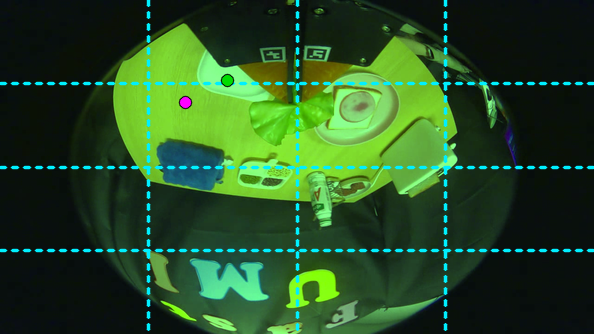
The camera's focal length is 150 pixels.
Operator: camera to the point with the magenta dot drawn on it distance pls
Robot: 23.2 cm.
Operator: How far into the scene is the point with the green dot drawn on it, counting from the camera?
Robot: 20.6 cm.
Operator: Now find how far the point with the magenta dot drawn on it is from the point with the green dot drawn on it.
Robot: 11.4 cm.
